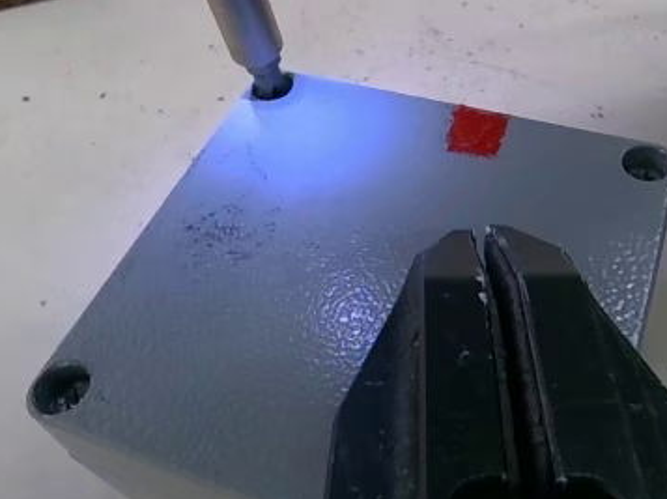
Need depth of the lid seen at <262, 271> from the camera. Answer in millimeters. 118 millimeters
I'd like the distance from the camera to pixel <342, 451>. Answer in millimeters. 63 millimeters
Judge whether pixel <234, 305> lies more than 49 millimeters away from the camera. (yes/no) yes
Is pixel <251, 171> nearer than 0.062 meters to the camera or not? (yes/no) no
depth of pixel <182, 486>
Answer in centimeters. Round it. 11 centimeters
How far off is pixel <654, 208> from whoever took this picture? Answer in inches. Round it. 4 inches
